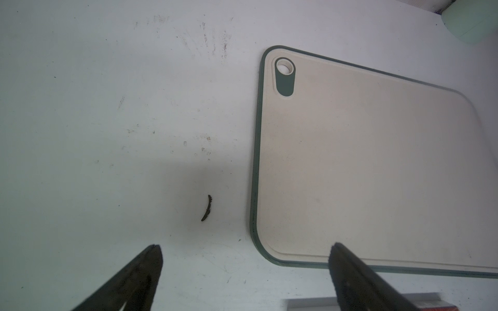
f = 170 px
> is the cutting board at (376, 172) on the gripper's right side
yes
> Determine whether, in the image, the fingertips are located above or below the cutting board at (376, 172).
below
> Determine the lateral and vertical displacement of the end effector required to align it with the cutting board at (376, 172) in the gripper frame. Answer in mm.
176 mm to the right; 40 mm down
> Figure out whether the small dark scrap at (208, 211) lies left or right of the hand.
left
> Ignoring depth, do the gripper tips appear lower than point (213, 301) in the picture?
no
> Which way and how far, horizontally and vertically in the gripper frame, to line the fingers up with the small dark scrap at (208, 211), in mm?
41 mm to the left; 46 mm down
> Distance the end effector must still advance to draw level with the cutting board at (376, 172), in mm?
138 mm
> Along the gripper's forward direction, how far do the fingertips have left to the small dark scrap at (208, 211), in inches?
3.0 in
